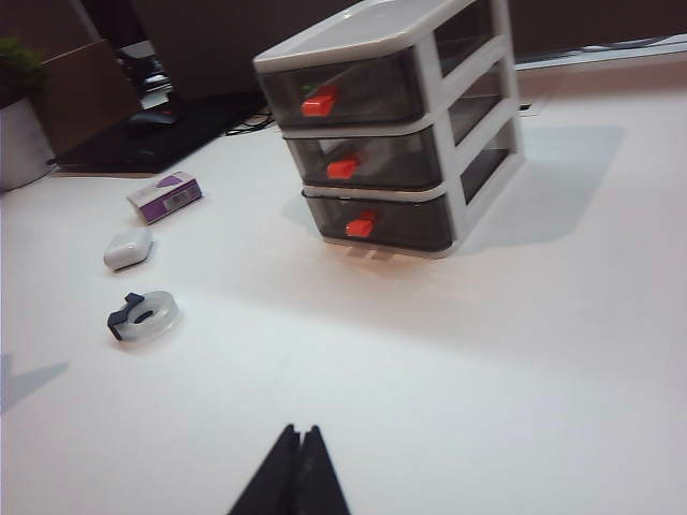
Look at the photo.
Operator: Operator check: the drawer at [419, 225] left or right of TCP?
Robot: right
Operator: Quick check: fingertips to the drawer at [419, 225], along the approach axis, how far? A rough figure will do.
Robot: 10 in
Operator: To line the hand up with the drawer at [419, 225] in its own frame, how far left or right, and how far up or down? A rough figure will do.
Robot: 2 in right; 3 in down
